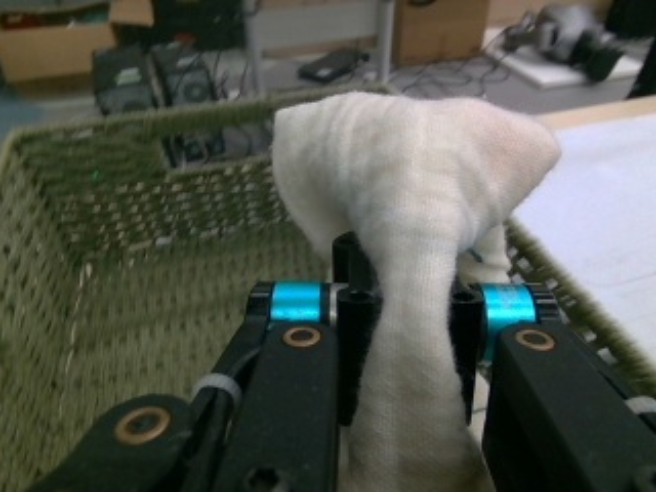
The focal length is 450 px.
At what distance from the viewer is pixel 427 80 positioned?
2256 millimetres

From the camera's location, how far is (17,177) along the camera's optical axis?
0.276 meters

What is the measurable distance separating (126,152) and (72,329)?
0.128 metres

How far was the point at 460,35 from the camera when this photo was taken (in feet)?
7.799

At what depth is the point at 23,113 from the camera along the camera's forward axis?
6.370 feet

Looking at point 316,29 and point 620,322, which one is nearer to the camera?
point 620,322

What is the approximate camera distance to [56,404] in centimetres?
27.0

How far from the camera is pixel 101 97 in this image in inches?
52.36

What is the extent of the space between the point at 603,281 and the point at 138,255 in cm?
37.3

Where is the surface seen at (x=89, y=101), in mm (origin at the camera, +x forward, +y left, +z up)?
(2027, 1063, 646)

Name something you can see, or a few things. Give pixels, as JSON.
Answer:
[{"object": "cloth", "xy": [413, 220]}]

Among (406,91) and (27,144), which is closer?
(27,144)

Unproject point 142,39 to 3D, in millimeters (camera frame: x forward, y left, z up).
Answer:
(2147, 879, 980)

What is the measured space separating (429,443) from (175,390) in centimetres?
23.2

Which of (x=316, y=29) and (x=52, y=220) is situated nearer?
(x=52, y=220)

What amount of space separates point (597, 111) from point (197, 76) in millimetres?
1278

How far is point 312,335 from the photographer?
0.241ft

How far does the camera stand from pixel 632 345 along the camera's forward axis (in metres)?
0.158
